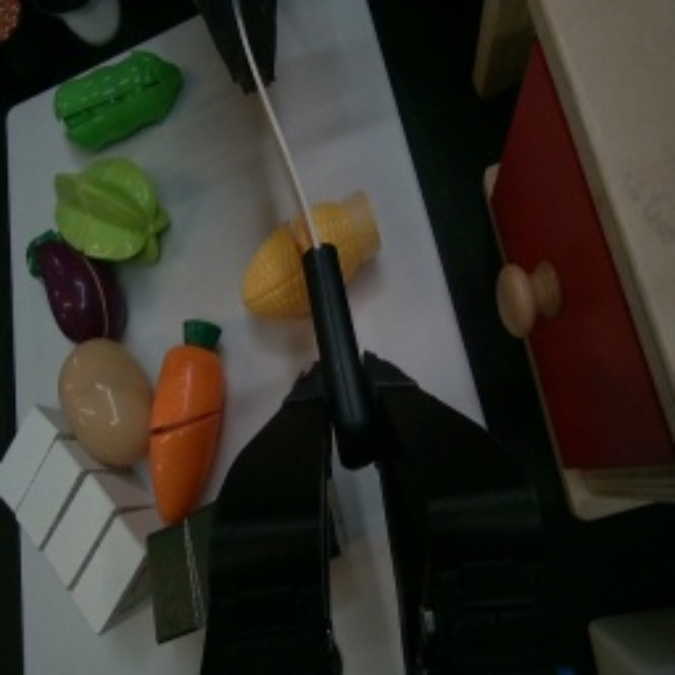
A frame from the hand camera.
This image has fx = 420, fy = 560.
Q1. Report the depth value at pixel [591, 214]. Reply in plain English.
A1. About 13.6cm.

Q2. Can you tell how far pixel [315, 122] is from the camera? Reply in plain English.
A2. Depth: 27.2cm.

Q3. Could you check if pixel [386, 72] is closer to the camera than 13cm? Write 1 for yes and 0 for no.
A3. 0

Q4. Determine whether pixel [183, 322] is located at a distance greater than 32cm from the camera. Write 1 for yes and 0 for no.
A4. 0

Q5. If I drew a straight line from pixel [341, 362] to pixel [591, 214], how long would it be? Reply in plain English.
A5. roughly 9.2cm

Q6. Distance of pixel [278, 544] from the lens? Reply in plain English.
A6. It's 7.2cm away.

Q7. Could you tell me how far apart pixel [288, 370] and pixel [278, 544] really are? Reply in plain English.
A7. It comes to 17.0cm.

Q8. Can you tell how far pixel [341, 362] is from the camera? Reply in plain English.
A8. Roughly 12.0cm from the viewpoint.

